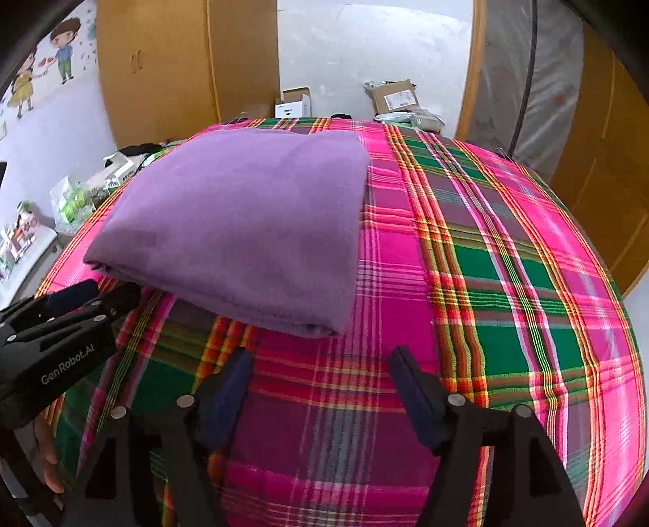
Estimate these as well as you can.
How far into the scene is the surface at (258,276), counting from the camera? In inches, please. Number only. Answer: 5.2
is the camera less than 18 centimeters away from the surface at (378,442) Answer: Yes
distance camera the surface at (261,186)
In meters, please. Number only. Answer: 0.157
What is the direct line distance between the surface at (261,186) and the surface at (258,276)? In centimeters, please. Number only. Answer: 6.7
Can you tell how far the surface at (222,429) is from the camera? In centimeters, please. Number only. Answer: 7.1
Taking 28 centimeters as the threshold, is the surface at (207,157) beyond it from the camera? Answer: No
